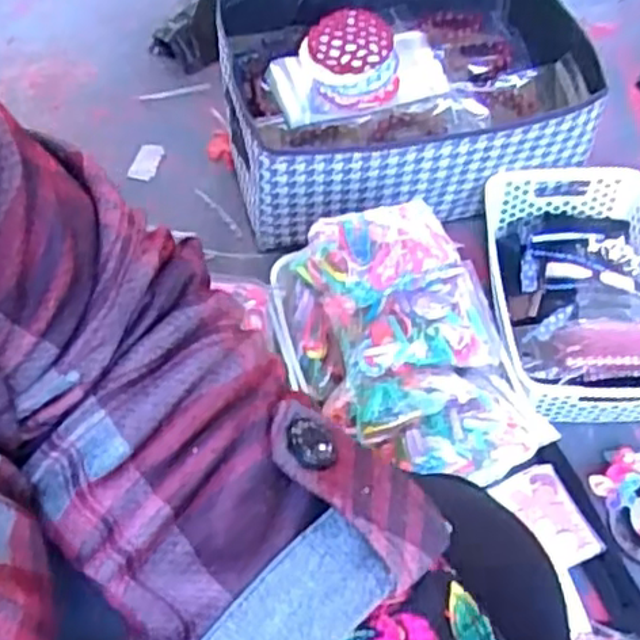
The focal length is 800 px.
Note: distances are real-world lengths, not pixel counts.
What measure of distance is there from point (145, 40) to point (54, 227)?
113.4 cm

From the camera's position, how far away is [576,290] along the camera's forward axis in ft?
2.908

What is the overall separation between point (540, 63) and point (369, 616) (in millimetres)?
890

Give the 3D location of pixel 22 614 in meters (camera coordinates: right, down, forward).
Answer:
(-0.087, 0.086, 0.236)

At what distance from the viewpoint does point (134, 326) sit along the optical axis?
0.277 m

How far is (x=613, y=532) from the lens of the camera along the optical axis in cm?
79.5

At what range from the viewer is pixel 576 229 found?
96.1 cm

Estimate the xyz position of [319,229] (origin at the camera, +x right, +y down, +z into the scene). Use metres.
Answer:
(-0.001, -0.086, 0.764)

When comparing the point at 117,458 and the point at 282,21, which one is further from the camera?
the point at 282,21

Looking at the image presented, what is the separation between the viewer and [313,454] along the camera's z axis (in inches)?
10.32

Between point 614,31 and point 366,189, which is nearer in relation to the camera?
point 366,189

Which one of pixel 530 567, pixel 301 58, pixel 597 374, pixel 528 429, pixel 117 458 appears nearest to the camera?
pixel 117 458

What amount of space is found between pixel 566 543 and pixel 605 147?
1.690 feet

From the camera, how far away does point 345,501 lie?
246 millimetres

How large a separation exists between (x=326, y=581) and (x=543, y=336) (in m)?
0.666

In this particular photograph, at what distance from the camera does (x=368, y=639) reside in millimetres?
234

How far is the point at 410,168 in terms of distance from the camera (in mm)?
870

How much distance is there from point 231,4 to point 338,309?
0.516 m

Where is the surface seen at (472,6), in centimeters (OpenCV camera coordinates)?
(20.1, -41.5, 105.0)

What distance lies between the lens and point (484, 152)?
0.875m

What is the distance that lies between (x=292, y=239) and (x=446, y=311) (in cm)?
31.8

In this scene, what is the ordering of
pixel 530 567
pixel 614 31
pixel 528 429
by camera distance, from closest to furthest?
pixel 530 567 → pixel 528 429 → pixel 614 31

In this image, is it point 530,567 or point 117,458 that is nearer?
point 117,458
